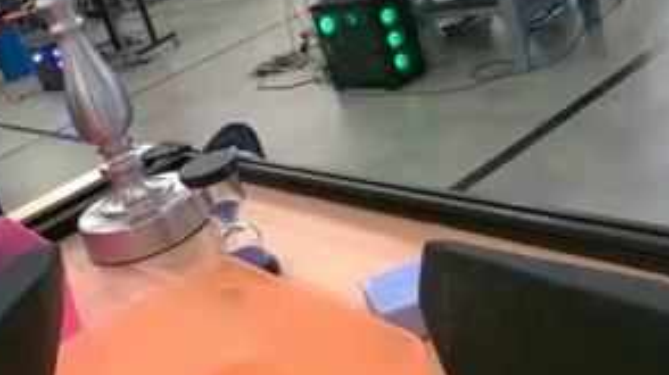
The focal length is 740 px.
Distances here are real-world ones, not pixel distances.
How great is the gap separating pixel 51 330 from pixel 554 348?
6.0 centimetres

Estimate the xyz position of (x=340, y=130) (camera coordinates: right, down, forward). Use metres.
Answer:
(0.013, -0.261, 3.446)

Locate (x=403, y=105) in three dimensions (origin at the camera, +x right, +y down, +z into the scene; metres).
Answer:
(0.298, -0.376, 3.500)

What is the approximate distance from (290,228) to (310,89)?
359.6cm

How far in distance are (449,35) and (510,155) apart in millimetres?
1785

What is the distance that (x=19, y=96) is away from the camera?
540.4 cm

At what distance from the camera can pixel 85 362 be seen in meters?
0.425

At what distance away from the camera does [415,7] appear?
3.834m

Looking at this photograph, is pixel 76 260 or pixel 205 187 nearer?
pixel 205 187

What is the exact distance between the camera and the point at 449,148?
2.909 metres

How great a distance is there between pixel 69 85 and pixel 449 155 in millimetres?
2280

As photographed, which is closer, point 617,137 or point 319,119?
point 617,137

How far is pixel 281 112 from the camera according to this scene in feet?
13.052

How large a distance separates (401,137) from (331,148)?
31.3cm

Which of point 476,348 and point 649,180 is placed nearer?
point 476,348

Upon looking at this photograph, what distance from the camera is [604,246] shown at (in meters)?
0.479

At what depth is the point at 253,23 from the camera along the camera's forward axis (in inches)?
209.33

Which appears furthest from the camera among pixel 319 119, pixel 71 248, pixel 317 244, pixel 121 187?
pixel 319 119

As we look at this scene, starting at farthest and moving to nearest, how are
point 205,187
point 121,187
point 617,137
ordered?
point 617,137 → point 121,187 → point 205,187

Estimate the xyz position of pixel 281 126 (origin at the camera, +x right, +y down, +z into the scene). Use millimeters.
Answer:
(-280, -312, 3773)

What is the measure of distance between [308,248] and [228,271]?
5.94 inches

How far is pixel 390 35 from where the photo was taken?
11.945 feet

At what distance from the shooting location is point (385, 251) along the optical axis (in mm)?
562
